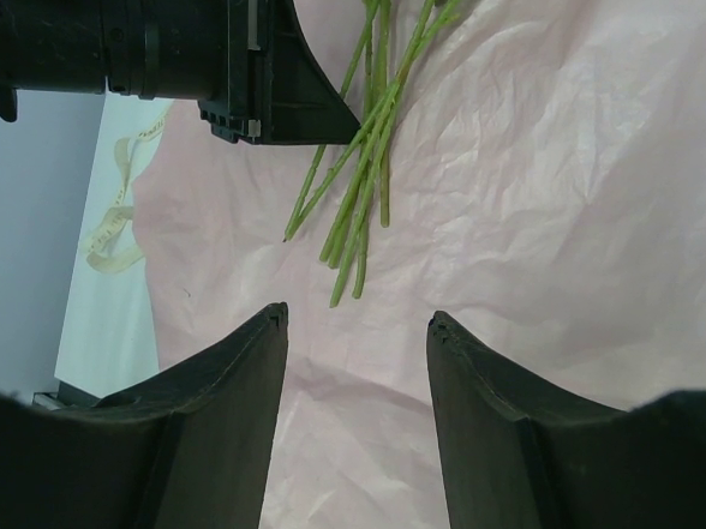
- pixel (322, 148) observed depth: 33.7 centimeters
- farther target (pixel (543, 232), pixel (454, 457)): Pixel (543, 232)
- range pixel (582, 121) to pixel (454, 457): 18.5 centimeters
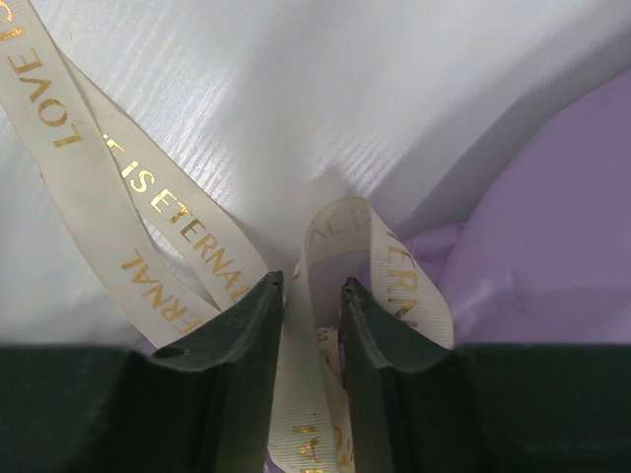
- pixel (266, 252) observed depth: 17.3 centimeters
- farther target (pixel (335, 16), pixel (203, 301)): Pixel (203, 301)
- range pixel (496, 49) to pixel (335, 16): 6.5 centimeters
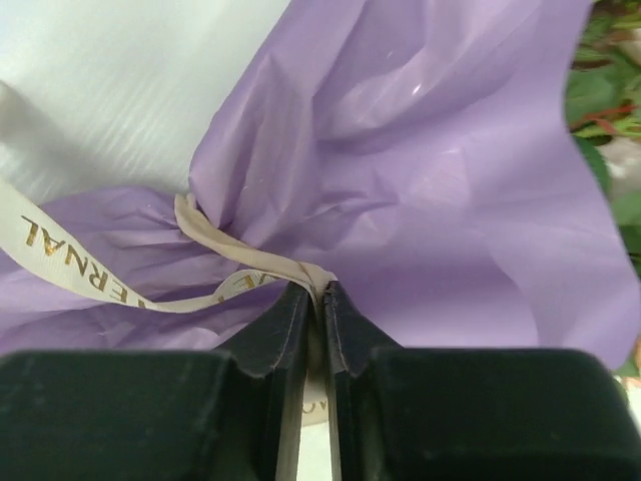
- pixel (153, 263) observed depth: 16.2 centimeters
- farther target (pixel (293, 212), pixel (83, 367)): Pixel (293, 212)
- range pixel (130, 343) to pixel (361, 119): 13.2 centimeters
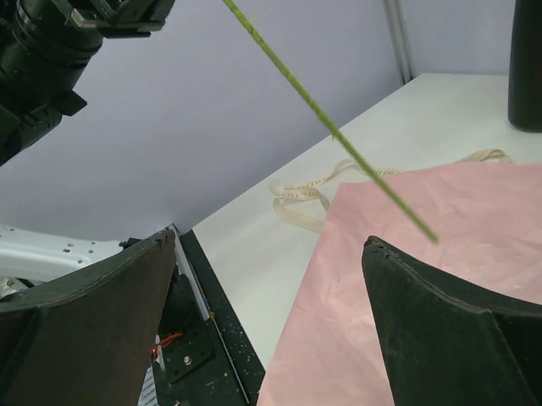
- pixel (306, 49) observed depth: 75.7 centimeters
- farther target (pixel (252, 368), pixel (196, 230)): Pixel (196, 230)
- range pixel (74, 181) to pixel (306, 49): 57.5 centimeters
